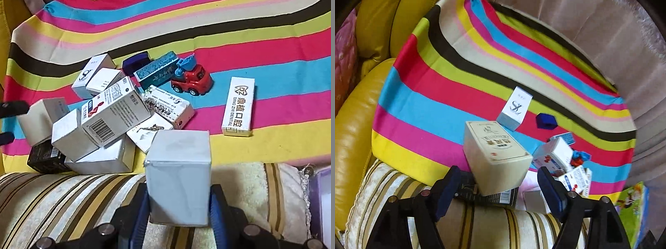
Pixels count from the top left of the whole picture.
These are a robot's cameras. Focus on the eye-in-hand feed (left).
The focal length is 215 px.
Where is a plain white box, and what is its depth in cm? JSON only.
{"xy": [179, 167], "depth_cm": 10.5}
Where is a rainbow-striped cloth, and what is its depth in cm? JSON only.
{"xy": [299, 56], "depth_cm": 27.3}
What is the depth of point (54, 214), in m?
0.168
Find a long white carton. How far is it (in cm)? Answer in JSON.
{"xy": [238, 106], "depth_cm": 23.6}
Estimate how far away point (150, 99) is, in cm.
27.2
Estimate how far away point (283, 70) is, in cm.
26.6
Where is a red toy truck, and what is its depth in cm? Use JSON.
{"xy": [192, 80], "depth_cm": 27.0}
